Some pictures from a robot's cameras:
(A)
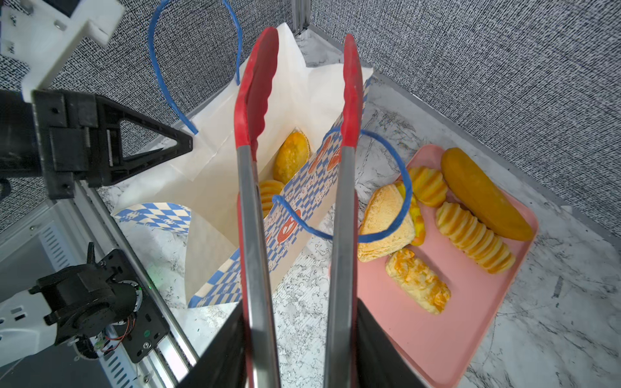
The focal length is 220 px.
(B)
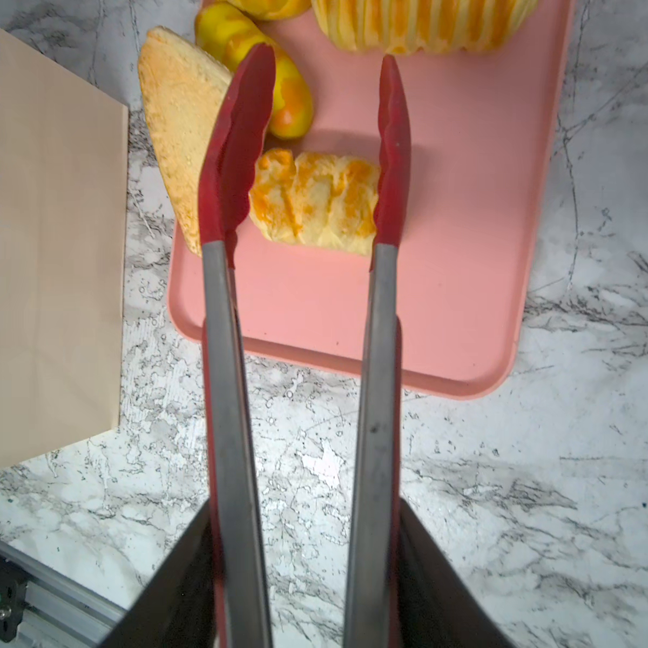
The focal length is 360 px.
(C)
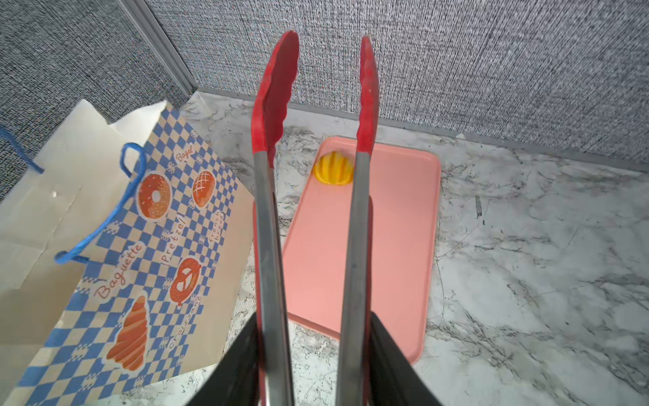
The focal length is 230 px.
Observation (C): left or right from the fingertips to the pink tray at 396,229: right
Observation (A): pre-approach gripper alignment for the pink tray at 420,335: 216 millimeters right; 310 millimeters down
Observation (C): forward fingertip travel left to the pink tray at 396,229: 302 millimeters
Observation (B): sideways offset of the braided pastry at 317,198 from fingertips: 10 millimeters right
